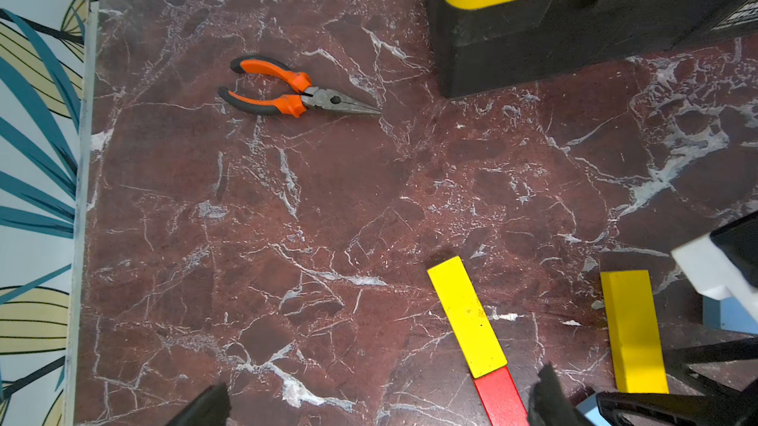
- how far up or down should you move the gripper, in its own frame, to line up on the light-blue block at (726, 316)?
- down: 79 mm
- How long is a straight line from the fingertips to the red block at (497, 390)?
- 196 mm
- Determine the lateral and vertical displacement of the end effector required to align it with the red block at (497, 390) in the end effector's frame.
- right: 97 mm, then down: 136 mm
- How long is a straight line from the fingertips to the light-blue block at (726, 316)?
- 305 mm
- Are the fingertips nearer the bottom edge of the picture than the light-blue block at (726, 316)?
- yes
